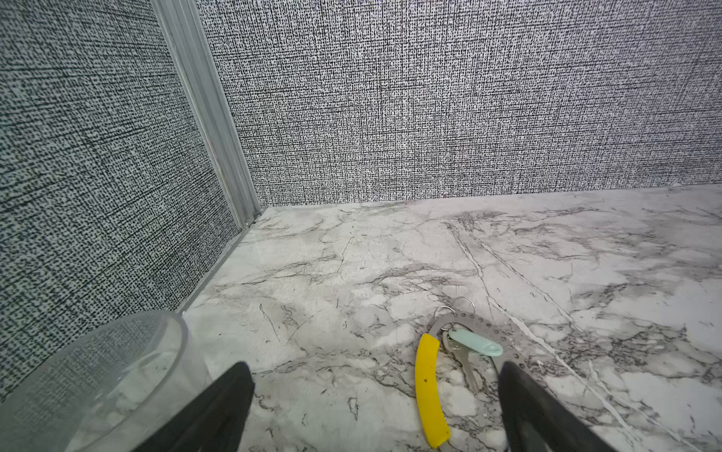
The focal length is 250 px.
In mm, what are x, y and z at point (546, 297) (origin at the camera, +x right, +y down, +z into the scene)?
(189, 65, 273)

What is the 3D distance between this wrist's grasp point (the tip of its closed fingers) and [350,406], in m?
0.13

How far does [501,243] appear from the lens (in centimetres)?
35.4

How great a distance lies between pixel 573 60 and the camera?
40.6 cm

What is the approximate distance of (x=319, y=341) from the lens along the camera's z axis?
25.1 centimetres

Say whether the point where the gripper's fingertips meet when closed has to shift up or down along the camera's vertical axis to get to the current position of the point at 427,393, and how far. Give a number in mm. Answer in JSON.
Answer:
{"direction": "down", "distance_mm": 69}

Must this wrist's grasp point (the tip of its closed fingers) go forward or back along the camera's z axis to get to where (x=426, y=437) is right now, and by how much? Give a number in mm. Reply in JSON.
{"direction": "forward", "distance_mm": 86}

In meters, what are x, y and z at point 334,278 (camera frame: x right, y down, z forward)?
(-0.047, 0.055, 0.321)

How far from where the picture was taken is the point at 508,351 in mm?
224

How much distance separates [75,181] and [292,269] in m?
0.23

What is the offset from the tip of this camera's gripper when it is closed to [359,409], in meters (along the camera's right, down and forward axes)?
(-0.009, 0.080, 0.105)

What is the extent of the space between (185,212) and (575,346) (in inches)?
20.32

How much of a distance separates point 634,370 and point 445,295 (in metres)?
0.16

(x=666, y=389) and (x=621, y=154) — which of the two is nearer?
(x=666, y=389)

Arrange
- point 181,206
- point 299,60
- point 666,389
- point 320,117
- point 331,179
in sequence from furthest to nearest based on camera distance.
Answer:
point 331,179 → point 320,117 → point 299,60 → point 181,206 → point 666,389

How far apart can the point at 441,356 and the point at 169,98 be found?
488 mm

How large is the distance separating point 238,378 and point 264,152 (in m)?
0.47

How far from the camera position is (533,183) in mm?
497

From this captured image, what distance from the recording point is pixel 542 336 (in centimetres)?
23.7

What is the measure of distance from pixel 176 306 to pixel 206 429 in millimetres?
385

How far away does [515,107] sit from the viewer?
441 millimetres

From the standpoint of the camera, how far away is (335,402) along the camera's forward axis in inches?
8.07

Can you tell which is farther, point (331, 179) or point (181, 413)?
point (331, 179)

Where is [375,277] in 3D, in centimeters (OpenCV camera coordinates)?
(0.5, 5.3, 31.7)

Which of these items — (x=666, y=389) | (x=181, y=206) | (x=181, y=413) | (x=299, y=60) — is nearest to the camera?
(x=181, y=413)

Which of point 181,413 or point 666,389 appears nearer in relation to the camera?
point 181,413

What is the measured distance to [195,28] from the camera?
1.271 feet
